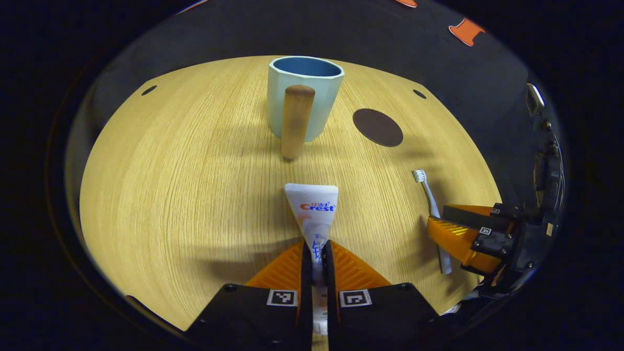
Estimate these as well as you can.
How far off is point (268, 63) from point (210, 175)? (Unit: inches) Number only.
14.3

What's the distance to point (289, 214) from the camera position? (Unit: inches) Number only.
6.3

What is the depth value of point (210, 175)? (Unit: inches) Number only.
6.5

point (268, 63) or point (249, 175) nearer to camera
point (249, 175)

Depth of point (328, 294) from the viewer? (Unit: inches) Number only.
2.8

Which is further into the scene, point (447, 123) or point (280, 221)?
point (447, 123)

